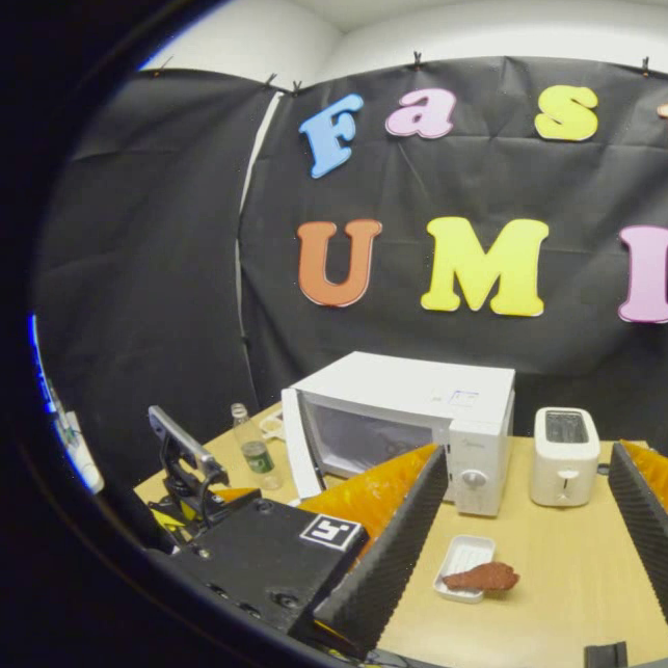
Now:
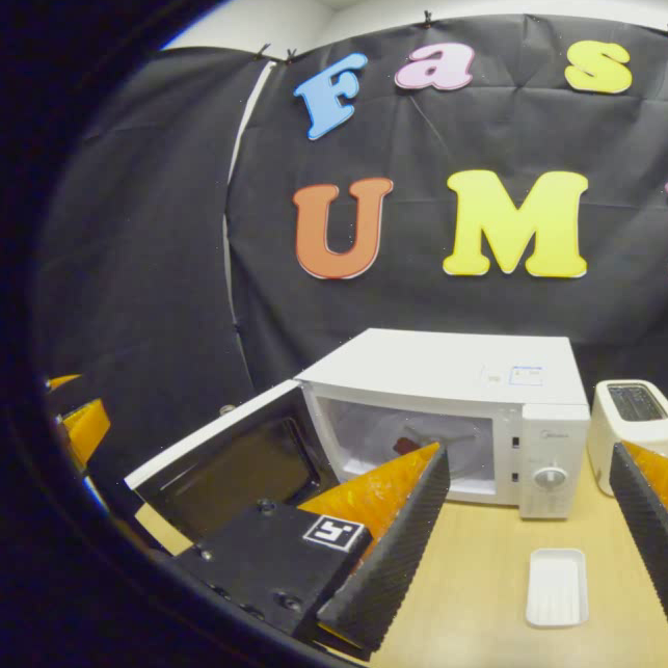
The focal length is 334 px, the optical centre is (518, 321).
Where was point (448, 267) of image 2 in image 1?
[425, 302]
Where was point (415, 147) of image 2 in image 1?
[401, 192]
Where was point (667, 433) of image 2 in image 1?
[584, 454]
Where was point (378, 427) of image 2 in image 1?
[359, 432]
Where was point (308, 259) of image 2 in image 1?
[308, 287]
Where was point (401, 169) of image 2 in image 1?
[389, 213]
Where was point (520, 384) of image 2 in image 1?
[457, 405]
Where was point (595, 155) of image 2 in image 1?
[558, 202]
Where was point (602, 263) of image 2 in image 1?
[558, 303]
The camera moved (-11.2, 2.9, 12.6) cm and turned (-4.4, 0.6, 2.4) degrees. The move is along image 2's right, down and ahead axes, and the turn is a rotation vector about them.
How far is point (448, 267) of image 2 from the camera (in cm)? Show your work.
Match in image 1: (425, 302)
Lens distortion: too large to triangulate
Depth ≈ 83.0 cm
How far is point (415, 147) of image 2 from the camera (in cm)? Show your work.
Match in image 1: (401, 192)
Lens distortion: too large to triangulate
Depth ≈ 72.4 cm
